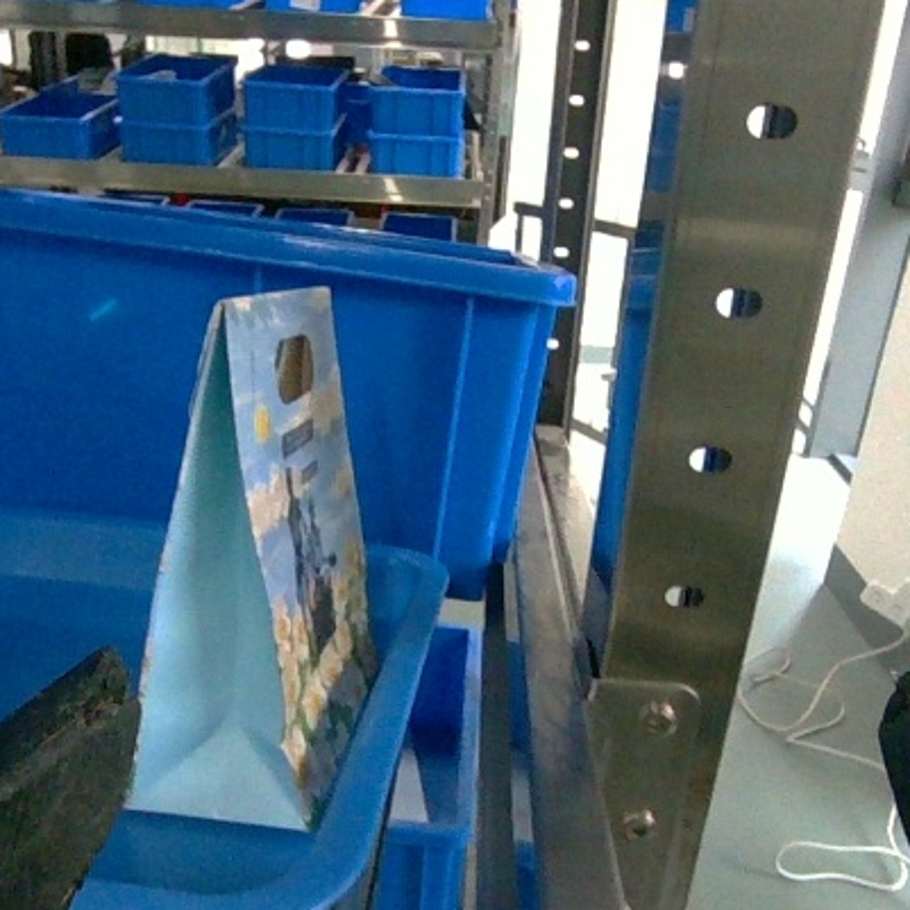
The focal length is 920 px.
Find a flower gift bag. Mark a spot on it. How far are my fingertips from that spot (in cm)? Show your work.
Where the fingertips would meet: at (515, 678), depth ≈ 10.1 cm
Flower gift bag: at (262, 654), depth ≈ 26.1 cm
Ahead = object depth - fingertip depth = 26.1 - 10.1 = 16.0 cm
Right of the fingertips ≈ -5.8 cm
Down from the fingertips ≈ 3.0 cm
Distance = √(ahead² + right² + down²) = √(16.0² + (-5.8)² + 3.0²) = 17.3 cm
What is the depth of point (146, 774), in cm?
26.3
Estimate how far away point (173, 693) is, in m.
0.260
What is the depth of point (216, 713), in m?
0.268
